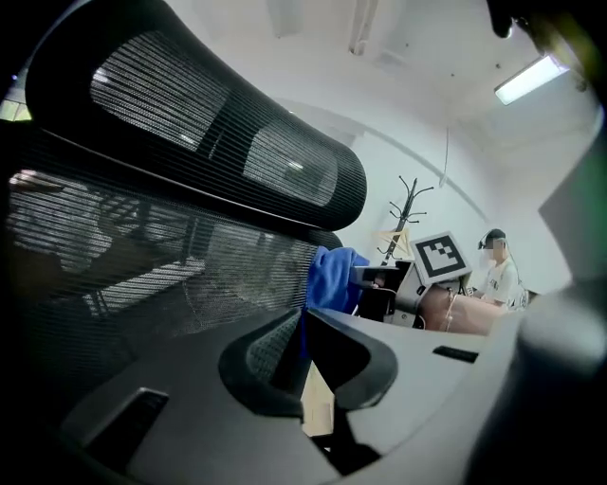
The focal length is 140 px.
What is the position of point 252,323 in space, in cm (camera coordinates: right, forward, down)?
(-3.0, 7.6, 5.0)

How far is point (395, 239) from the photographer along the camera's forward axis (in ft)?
3.42

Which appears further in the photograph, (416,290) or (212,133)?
(416,290)

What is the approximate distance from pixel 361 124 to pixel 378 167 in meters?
0.48

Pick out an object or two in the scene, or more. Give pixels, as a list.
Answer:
- mesh (190, 188)

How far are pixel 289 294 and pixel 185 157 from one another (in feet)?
0.70

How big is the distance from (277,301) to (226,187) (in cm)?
16.9

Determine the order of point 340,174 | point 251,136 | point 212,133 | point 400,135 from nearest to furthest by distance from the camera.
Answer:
point 212,133 → point 251,136 → point 340,174 → point 400,135

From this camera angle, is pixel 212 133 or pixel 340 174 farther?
pixel 340 174

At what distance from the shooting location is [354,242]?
1.33 meters

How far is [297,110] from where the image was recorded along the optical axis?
4.247 feet

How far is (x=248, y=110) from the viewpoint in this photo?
4.38 inches

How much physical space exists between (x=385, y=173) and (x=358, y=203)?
4.640 ft

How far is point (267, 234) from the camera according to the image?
0.17m

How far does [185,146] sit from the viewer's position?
0.08m

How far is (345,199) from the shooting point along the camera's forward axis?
195mm

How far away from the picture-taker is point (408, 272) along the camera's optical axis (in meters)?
0.15

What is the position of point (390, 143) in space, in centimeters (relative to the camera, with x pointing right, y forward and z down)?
(92.3, 119.7, -101.1)
